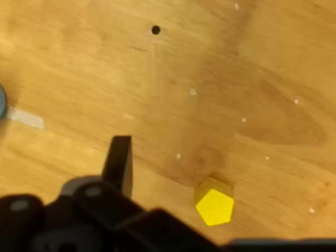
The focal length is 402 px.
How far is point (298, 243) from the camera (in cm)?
9.6
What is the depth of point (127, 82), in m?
0.430
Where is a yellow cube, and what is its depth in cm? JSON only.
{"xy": [215, 207], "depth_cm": 41.2}
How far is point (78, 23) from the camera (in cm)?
42.1
